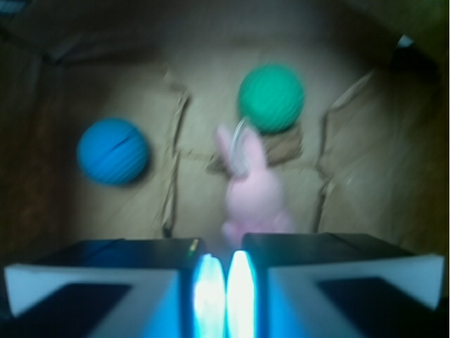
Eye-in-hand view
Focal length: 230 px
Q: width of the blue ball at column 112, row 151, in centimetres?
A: 4.1 cm
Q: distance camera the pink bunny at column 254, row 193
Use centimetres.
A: 13.2 cm
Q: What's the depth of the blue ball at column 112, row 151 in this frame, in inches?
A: 5.3 in
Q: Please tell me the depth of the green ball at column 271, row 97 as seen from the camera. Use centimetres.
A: 12.7 cm
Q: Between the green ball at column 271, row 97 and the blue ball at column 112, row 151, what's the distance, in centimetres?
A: 9.5 cm
